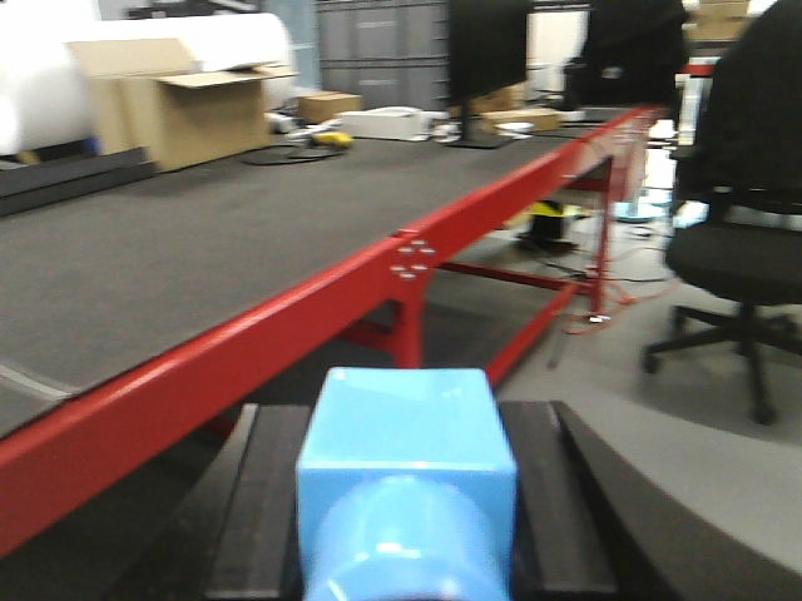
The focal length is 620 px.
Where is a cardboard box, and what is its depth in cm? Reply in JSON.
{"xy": [188, 118], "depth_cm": 174.5}
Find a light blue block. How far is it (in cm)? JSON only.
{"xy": [407, 475], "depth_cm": 8.7}
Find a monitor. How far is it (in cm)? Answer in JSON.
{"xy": [489, 30], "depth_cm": 186.9}
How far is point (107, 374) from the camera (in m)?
0.695
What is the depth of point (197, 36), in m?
2.133
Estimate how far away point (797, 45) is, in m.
1.873
